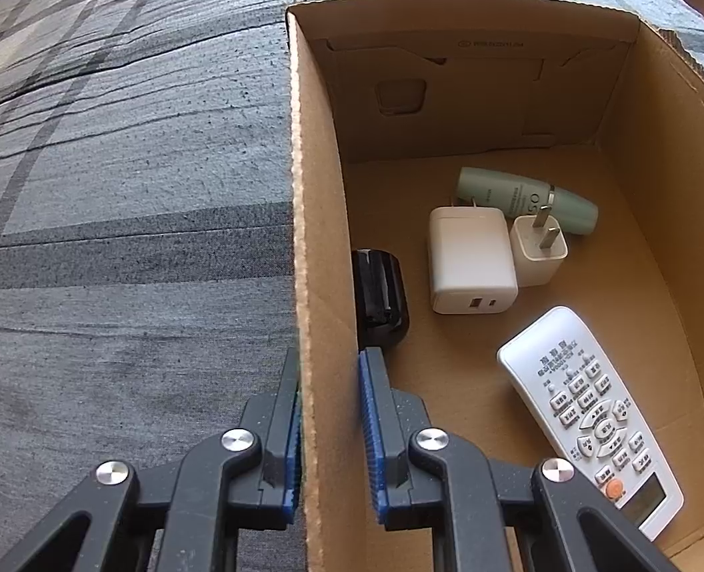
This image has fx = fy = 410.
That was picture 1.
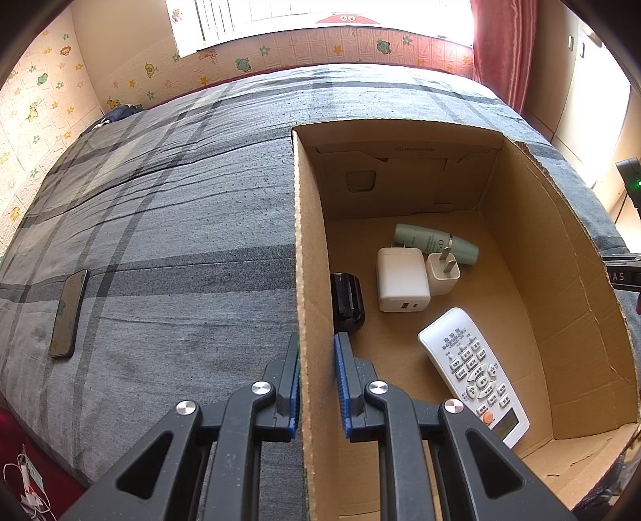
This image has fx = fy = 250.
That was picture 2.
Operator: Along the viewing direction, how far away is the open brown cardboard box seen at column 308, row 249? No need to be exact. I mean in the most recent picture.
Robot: About 12 centimetres.
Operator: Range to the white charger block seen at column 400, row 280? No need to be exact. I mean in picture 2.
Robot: About 19 centimetres.
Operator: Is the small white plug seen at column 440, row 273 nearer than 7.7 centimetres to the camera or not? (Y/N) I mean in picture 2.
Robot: N.
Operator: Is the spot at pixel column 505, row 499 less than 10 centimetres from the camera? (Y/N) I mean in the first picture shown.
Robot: Y.
